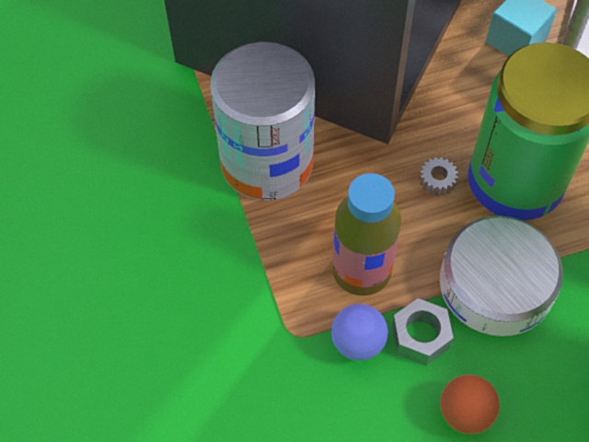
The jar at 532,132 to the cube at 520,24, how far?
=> 17.9 cm
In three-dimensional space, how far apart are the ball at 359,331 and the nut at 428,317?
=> 6.4 cm
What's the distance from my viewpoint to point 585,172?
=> 76.2 cm
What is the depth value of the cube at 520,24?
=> 78.7 cm
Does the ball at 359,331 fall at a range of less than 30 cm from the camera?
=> no
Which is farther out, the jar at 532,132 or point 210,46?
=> point 210,46
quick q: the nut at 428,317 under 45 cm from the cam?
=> no
